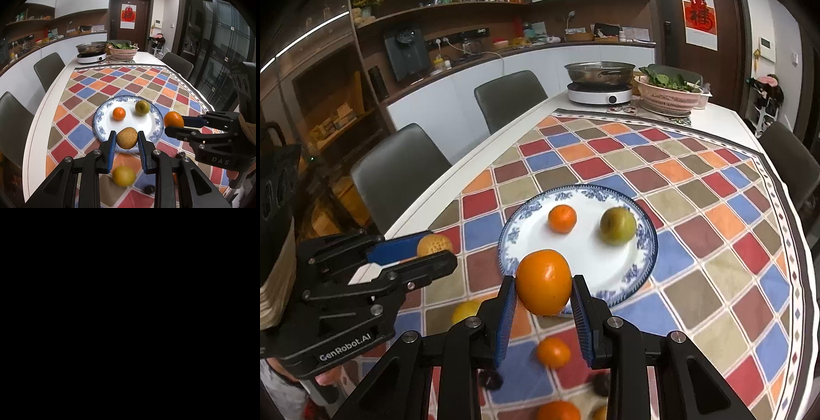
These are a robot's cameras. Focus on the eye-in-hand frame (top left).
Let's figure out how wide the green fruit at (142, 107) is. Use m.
Width-wise, the green fruit at (142, 107) comes in at 0.05 m.
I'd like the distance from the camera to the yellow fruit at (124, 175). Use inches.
The yellow fruit at (124, 175) has a depth from the camera of 6 in.
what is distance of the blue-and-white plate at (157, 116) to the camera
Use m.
From the lens, the blue-and-white plate at (157, 116) is about 0.31 m away.
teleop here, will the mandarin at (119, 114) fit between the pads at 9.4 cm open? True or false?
True.
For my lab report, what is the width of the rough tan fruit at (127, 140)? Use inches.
The rough tan fruit at (127, 140) is roughly 1 in across.
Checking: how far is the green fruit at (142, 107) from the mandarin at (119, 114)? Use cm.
Measured in 3D, the distance from the green fruit at (142, 107) to the mandarin at (119, 114) is 7 cm.
